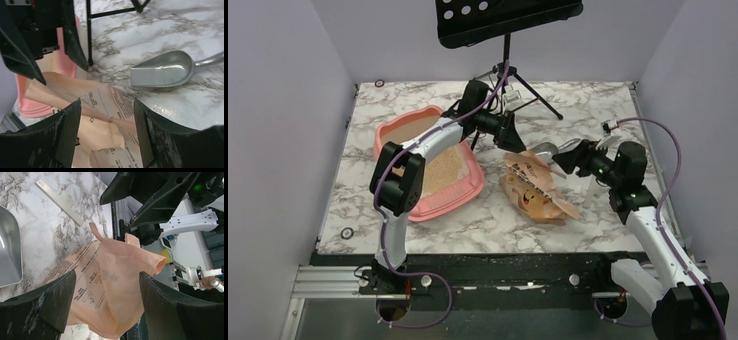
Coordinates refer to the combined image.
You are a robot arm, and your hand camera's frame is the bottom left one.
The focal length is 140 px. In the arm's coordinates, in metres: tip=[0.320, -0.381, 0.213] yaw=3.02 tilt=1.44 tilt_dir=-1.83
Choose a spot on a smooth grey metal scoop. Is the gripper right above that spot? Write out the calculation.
Smooth grey metal scoop: pixel (9, 252)
Going straight down, the gripper lands at: (40, 300)
Error right in the image ≈ -0.076 m
Error up in the image ≈ 0.072 m
Image right, in the arm's axes = (cos(yaw), sin(yaw)) = (cos(3.02), sin(3.02)) = (-0.993, 0.121)
Image up, in the arm's axes = (-sin(yaw), cos(yaw)) = (-0.121, -0.993)
Move = error right · image right + error up · image up = -0.076 · (-0.993, 0.121) + 0.072 · (-0.121, -0.993) = (0.067, -0.081) m
Target = tip + move = (0.320, -0.381) + (0.067, -0.081) = (0.387, -0.462) m
Distance to move = √(0.067² + (-0.081)²) = 0.105 m
Lined up (within 0.02 m)? 0.105 ≥ 0.02, so no
